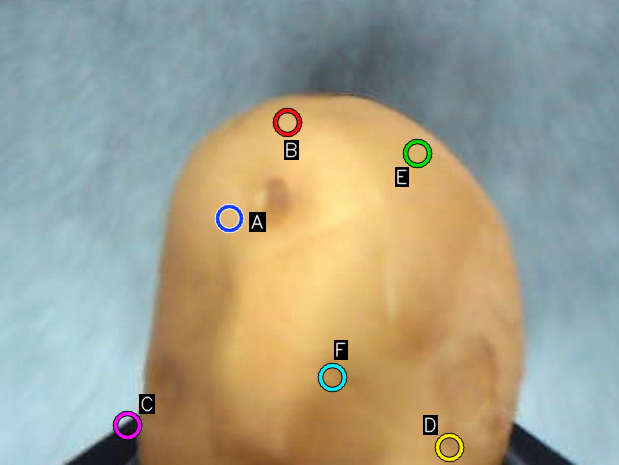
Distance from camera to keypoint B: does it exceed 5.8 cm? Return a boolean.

true

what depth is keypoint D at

roughly 8.3 cm

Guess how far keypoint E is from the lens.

roughly 9.1 cm

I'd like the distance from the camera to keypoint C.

roughly 11.5 cm

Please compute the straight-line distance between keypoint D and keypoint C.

roughly 5.7 cm

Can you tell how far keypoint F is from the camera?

roughly 7.7 cm

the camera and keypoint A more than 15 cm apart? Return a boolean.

false

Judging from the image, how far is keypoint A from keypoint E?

roughly 2.6 cm

